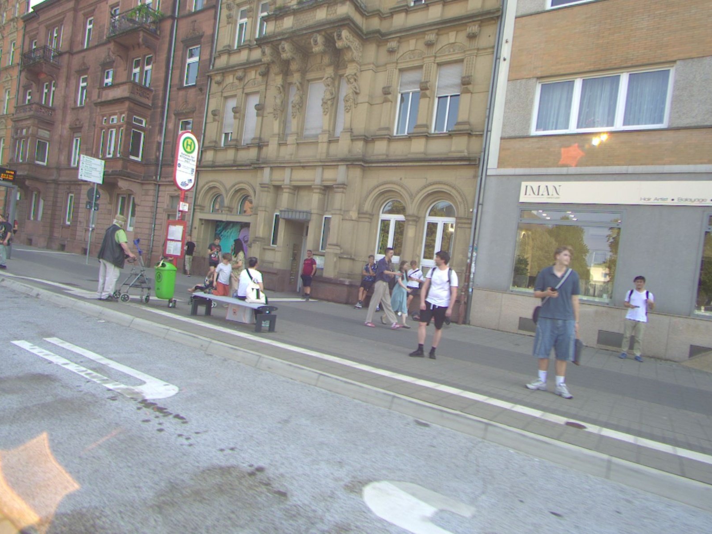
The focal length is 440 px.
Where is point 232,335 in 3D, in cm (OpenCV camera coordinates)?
(-192, 103, 689)

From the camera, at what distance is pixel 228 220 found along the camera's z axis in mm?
19332

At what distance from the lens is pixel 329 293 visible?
605 inches

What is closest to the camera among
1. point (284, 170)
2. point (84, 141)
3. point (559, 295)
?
point (559, 295)

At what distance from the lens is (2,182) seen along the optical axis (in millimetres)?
16722

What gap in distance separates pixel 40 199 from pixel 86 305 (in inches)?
1078

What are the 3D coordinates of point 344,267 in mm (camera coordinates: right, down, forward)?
(-407, 20, 15311)

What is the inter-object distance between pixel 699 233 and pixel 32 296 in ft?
48.7

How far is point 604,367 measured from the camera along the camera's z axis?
8.40 metres

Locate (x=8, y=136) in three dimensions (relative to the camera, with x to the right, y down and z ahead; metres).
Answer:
(-25.47, -9.16, 33.31)

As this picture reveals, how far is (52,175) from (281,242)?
20.6 m

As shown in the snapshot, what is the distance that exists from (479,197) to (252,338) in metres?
8.68

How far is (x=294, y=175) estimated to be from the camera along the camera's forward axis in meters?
16.9

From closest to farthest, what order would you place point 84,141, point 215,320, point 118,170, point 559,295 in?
point 559,295, point 215,320, point 118,170, point 84,141

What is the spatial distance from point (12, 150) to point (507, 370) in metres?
34.6

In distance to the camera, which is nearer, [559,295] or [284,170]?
[559,295]

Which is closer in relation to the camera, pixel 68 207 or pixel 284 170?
pixel 284 170

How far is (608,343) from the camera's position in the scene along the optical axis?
428 inches

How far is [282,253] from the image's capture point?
55.7ft

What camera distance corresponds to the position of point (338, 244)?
50.6 feet

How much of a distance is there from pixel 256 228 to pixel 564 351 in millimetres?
14230

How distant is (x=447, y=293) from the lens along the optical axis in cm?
731

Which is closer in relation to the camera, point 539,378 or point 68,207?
point 539,378
